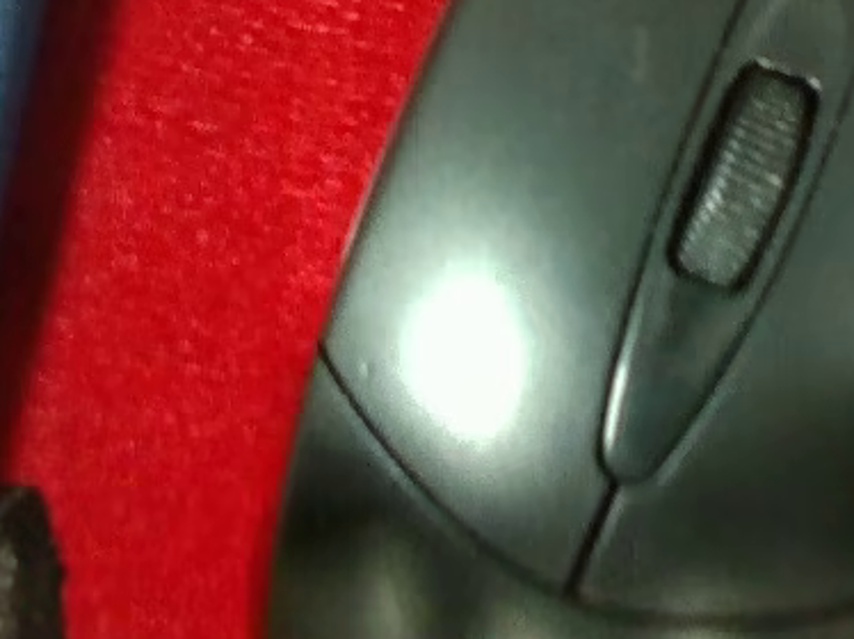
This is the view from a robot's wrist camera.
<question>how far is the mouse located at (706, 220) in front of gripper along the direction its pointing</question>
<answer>Estimated 0.007 m.</answer>
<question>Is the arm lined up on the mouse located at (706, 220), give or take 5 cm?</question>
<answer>Yep</answer>
